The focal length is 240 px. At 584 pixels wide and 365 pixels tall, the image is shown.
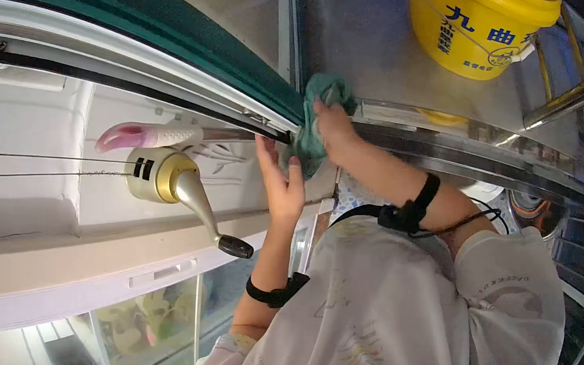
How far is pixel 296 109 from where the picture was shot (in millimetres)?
360

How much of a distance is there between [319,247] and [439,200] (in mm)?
276

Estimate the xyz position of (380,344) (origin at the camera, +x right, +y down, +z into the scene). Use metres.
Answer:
(0.090, 0.155, 0.183)

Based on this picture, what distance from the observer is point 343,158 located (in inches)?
13.26

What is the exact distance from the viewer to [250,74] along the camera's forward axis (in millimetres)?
234

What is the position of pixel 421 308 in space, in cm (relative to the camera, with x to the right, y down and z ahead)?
(12.4, 11.5, 17.9)

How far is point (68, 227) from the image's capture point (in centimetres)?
19.4

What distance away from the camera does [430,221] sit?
0.294 m

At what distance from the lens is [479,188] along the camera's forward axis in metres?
0.789

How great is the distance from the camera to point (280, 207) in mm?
340

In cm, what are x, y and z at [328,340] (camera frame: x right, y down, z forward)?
(4.3, 16.9, 21.7)

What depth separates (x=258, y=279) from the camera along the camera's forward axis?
35.5 cm

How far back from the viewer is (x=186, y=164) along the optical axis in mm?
271

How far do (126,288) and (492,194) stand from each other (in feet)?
4.316
